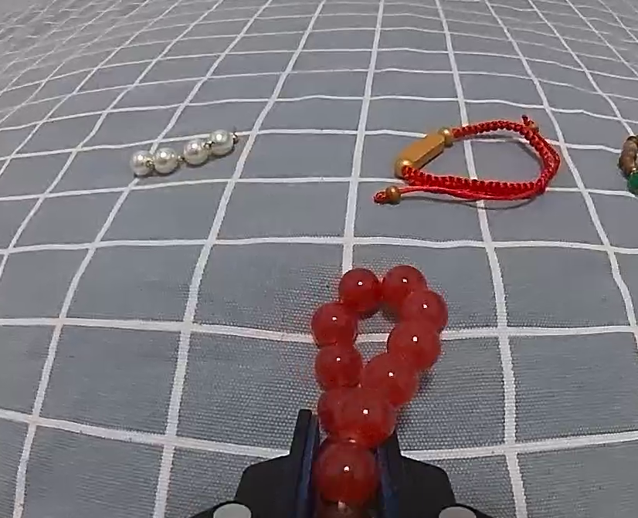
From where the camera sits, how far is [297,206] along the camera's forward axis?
18.1 centimetres

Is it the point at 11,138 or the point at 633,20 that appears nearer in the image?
the point at 11,138

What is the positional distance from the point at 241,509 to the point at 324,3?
393mm

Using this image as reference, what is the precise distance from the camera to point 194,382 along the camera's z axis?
135 mm

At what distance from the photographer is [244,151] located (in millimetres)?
211

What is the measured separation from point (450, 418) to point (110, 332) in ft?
0.37

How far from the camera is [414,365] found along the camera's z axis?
0.403ft

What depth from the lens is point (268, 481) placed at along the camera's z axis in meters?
0.08

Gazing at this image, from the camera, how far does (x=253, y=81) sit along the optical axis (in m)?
0.26

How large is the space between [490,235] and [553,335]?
1.78 inches

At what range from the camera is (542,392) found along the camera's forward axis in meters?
0.12

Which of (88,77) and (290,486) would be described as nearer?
(290,486)

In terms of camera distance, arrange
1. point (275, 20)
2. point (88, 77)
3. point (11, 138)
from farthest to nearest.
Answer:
point (275, 20)
point (88, 77)
point (11, 138)

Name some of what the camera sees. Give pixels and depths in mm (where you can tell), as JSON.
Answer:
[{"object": "red bead bracelet", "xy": [376, 348]}, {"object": "bedsheet", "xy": [106, 309], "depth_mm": 154}]

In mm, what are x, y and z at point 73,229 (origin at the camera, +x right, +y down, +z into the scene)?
(-105, -15, 185)

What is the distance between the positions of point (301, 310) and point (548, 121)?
0.556 feet

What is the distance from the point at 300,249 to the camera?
16.5 centimetres

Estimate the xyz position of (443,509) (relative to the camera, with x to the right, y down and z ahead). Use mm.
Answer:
(21, 43, 72)
